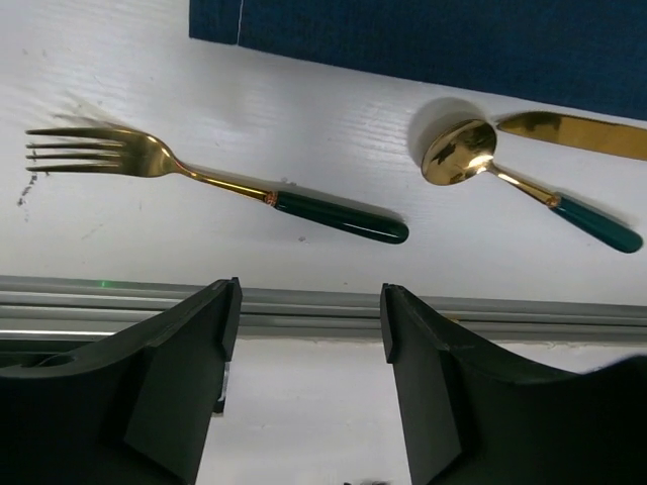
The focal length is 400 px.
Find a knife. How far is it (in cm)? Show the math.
Pixel: (593, 135)
Opposite edges: (571, 147), (576, 116)
Apparent size = sqrt((576 - 571)^2 + (147 - 116)^2) = 31 px
Actual size: about 1.7 cm
Depth = focal length * actual size / apparent size = 400 * 1.7 / 31 = 21.9 cm
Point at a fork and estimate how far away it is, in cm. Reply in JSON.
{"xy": [111, 151], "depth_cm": 18.3}
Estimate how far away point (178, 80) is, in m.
0.167
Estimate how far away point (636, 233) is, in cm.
26.1
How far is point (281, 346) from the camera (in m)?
0.298
